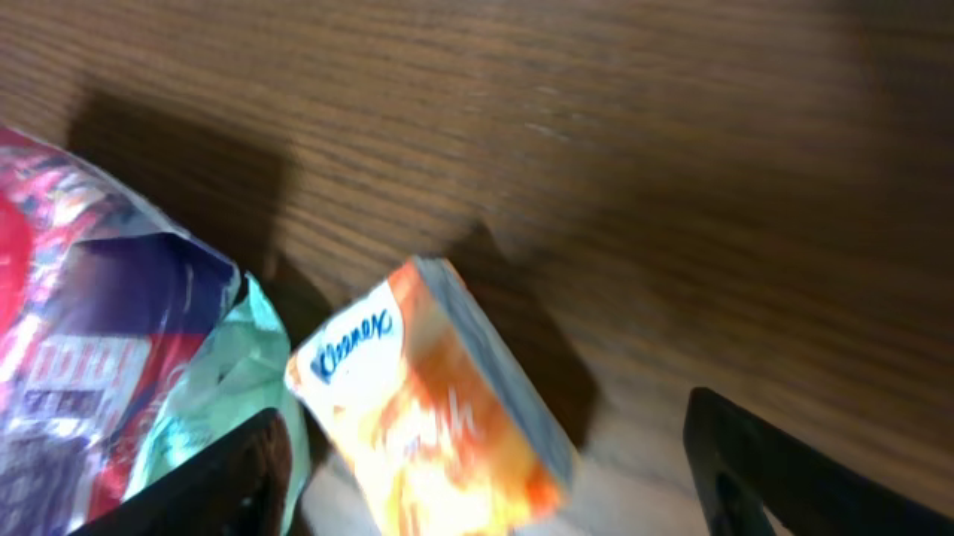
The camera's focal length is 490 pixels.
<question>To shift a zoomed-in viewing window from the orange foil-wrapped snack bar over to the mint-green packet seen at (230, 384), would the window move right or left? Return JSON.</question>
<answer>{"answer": "left"}</answer>
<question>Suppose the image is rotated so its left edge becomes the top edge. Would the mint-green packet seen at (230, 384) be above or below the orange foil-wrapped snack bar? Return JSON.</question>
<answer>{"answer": "above"}</answer>
